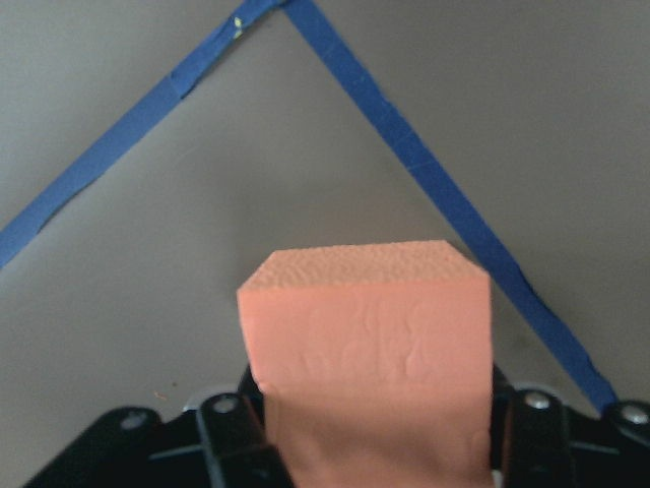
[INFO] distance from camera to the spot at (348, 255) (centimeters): 14.3
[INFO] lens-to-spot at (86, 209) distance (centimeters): 16.9
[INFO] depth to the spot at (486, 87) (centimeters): 16.1
